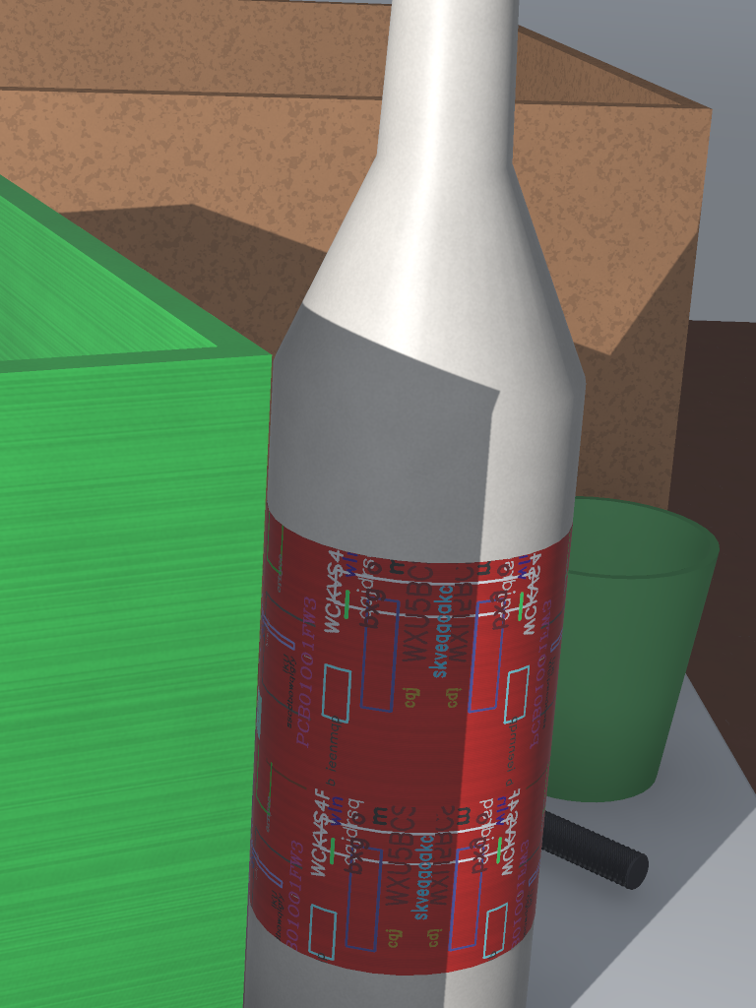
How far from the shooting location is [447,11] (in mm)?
466

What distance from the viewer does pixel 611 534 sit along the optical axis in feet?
2.42

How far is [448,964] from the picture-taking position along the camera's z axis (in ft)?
1.71

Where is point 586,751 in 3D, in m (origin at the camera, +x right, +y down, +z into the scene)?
(0.069, 0.082, 0.694)

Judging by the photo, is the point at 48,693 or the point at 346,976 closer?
the point at 48,693

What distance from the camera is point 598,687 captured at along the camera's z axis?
2.238ft

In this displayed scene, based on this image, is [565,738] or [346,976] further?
[565,738]

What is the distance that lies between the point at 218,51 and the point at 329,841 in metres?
0.54

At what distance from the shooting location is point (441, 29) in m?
0.47

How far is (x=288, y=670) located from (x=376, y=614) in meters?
0.03

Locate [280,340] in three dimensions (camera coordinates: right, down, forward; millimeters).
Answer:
(-33, -56, 713)

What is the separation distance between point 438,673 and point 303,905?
0.07m

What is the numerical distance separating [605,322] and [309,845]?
0.28 meters

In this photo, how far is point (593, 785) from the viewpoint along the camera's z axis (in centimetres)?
70.0

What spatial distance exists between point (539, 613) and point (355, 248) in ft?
0.32

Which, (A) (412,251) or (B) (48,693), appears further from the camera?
(A) (412,251)

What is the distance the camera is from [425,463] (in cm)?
47.6

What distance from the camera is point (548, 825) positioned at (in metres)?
0.66

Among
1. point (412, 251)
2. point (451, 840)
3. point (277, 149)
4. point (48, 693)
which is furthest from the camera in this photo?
point (277, 149)

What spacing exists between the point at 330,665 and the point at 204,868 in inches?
3.72

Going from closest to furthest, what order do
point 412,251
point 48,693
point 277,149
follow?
point 48,693 < point 412,251 < point 277,149

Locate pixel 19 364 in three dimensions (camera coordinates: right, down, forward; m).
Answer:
(-0.063, -0.024, 0.367)

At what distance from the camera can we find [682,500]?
12.977 feet
